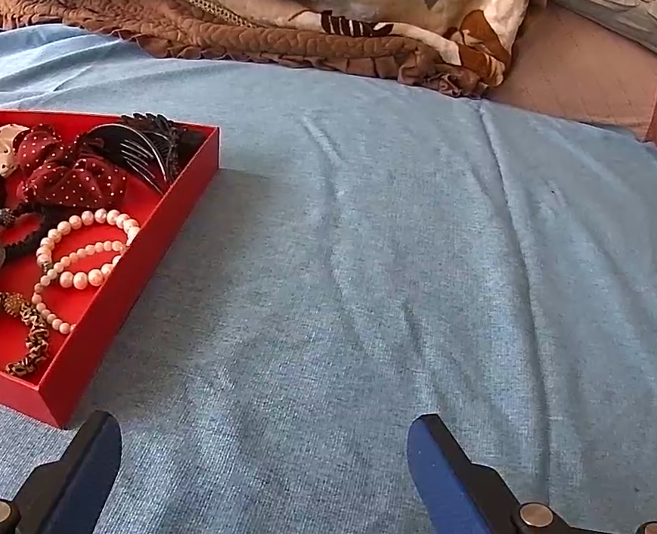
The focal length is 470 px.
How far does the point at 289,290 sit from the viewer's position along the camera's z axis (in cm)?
26.3

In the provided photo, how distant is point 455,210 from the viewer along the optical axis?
0.35 m

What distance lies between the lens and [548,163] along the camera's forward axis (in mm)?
430

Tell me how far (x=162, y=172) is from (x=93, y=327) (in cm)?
14.4

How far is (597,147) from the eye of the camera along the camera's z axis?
19.28 inches

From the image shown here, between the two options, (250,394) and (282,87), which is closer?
(250,394)

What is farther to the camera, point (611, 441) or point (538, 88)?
point (538, 88)

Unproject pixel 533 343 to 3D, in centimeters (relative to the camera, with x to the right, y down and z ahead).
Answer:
(12.5, 4.4, 25.8)

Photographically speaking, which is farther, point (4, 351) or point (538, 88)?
point (538, 88)

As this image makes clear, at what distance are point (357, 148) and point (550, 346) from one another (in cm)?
22.7

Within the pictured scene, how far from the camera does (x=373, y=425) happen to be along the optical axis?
20.6cm

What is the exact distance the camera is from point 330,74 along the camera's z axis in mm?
527

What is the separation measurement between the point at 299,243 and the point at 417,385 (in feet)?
0.39

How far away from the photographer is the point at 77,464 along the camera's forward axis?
7.7cm

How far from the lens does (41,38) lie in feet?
1.68

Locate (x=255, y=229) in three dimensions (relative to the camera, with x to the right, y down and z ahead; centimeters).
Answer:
(-4.7, -2.4, 29.9)

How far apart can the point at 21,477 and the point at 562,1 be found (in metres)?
0.70

